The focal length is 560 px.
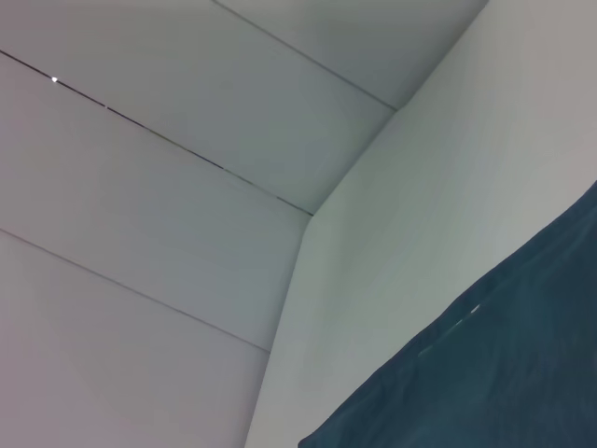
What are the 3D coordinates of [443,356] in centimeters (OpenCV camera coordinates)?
(13.1, 12.2, 53.4)

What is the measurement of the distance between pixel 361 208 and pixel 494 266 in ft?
1.630

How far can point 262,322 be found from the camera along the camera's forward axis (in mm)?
1163

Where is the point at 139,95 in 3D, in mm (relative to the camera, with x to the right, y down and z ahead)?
(-342, -272, 1181)

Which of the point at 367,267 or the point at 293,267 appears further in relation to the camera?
the point at 293,267

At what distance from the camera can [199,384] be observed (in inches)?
40.78

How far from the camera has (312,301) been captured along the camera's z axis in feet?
3.366

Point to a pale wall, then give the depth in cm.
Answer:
(141, 234), 112.7 cm

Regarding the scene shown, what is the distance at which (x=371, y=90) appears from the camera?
1070 mm

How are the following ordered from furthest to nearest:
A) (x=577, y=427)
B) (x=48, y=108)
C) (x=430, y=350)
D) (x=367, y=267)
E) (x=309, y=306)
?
1. (x=48, y=108)
2. (x=309, y=306)
3. (x=367, y=267)
4. (x=430, y=350)
5. (x=577, y=427)

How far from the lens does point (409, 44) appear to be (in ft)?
3.243

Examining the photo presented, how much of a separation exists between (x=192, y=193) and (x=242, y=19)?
1.264ft

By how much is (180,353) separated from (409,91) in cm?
64.4

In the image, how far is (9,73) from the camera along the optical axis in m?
1.175

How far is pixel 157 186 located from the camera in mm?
1193

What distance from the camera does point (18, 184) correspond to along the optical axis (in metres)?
1.071

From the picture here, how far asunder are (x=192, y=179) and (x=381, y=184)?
46.3cm

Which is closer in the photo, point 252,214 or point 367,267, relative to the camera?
point 367,267
